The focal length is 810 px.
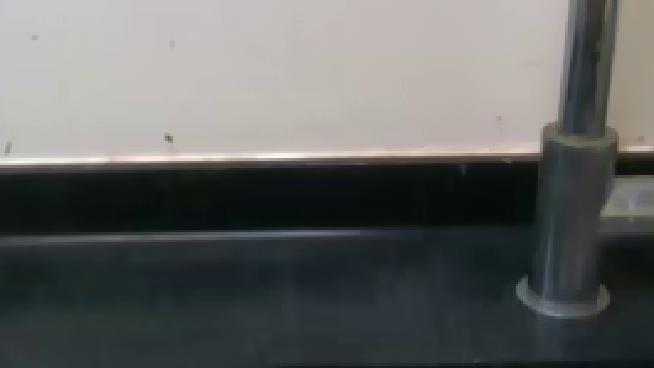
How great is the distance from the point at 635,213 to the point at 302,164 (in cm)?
19.2

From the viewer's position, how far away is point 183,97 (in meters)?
0.489

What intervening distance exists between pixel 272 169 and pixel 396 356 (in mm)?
153

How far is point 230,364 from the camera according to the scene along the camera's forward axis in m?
0.379

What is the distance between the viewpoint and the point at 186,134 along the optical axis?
0.497m

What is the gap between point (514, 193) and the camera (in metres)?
0.481

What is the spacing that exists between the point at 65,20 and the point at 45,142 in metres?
0.076

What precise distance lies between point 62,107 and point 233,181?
0.112 meters

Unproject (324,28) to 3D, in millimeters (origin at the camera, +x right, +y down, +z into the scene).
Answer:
(-1, -89, 471)

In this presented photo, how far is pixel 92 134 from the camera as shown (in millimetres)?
500

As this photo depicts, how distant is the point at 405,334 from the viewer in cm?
39.4

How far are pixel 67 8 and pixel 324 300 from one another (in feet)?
0.732

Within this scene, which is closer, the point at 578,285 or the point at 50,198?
the point at 578,285

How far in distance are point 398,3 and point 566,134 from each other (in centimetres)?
13.5

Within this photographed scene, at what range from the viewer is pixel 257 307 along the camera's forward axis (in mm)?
423

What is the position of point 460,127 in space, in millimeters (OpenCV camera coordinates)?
(81, -34, 488)

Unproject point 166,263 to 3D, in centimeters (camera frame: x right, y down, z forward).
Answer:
(-9.2, 4.6, 47.0)

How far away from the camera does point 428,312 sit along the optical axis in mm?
411

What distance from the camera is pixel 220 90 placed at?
0.486 metres

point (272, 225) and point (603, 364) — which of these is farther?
point (272, 225)
